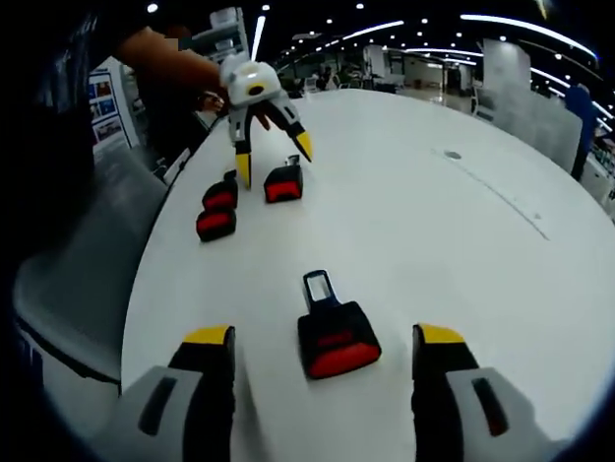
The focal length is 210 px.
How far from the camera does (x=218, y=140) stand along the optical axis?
692 millimetres

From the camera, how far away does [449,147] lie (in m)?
0.368

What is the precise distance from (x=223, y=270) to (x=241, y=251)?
30 millimetres

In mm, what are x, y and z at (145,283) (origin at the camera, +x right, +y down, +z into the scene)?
(-223, 69, 213)

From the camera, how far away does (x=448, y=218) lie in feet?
0.689

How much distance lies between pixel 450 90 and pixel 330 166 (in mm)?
6272

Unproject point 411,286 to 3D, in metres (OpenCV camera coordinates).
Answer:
(0.090, 0.048, 0.160)

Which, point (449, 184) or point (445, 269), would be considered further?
point (449, 184)

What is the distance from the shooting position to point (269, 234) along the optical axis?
0.239m

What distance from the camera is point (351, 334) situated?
0.113 m

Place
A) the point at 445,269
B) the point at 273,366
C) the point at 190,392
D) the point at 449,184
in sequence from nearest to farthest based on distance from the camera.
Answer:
the point at 190,392 → the point at 273,366 → the point at 445,269 → the point at 449,184

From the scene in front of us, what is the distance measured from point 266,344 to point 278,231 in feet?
0.426

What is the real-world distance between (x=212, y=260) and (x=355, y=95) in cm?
136.0

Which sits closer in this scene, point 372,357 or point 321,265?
point 372,357

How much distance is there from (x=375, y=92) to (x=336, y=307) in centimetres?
162.1

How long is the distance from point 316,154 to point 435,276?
1.056 feet

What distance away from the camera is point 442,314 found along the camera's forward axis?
13.3cm

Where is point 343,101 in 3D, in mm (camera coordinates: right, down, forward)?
(179, -660, 904)

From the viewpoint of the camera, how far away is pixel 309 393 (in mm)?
112

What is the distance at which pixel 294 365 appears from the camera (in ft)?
0.423

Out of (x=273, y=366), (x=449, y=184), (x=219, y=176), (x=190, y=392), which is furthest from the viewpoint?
(x=219, y=176)

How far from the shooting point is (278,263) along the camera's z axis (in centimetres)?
20.5

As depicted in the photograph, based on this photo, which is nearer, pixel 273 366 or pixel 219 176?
pixel 273 366
